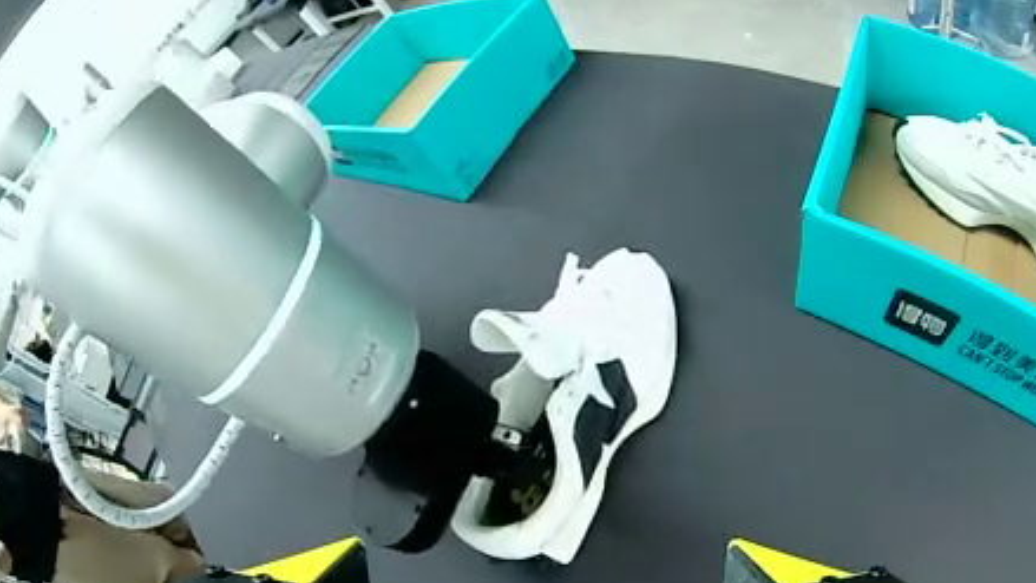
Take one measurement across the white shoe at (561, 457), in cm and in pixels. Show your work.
True size ≈ 26.1 cm
Endpoints: (551, 559), (582, 270)
Size in pixels = √((582 − 551)² + (559 − 270)²) = 291 px
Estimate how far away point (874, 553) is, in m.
0.314
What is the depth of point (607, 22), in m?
1.931
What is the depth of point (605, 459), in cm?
41.0
